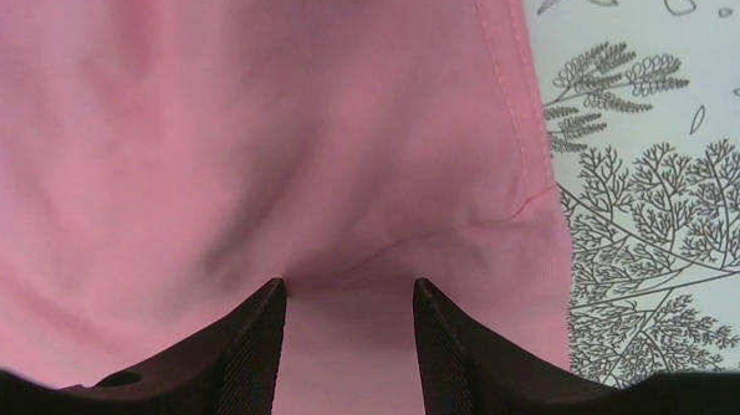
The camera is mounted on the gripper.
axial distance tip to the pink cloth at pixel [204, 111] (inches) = 1
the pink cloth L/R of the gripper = left
